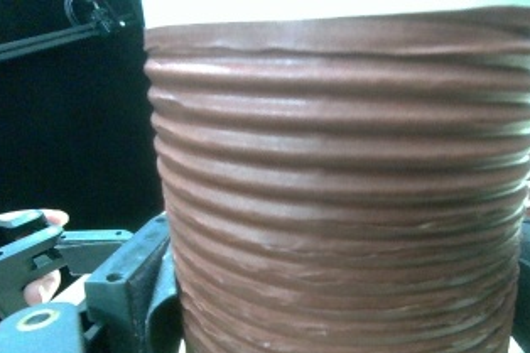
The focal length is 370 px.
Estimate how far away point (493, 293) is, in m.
0.063
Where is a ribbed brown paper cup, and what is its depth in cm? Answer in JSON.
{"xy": [343, 210], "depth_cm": 5.1}
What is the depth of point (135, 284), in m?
0.066
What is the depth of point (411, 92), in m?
0.047
